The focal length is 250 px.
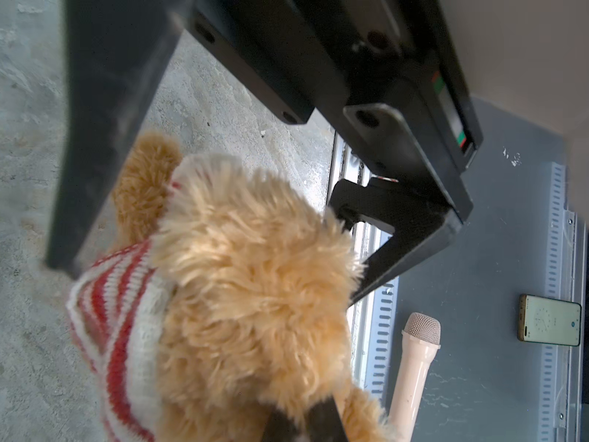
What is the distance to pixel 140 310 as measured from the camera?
7.1 centimetres

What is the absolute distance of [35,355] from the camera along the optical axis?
252mm

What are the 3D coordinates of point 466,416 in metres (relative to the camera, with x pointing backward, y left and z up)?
(-0.383, -0.288, -0.305)

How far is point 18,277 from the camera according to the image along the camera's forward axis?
10.06 inches

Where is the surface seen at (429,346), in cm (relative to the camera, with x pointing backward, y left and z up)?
(-32.4, -18.6, -16.1)

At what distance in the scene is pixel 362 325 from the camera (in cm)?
34.5

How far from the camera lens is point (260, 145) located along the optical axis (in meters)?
0.337

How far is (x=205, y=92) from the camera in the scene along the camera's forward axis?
1.065 feet

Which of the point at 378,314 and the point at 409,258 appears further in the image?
the point at 378,314

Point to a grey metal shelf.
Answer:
(478, 229)

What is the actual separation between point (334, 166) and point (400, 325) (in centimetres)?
24.6

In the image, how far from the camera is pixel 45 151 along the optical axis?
0.274 m

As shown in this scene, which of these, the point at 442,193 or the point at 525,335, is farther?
the point at 525,335

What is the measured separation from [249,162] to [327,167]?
111mm

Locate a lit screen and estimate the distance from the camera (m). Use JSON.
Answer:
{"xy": [549, 321], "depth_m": 0.448}

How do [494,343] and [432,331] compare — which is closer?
[432,331]

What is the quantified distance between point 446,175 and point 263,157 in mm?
277

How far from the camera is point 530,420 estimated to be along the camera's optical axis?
42.1 cm

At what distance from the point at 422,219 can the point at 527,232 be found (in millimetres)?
537
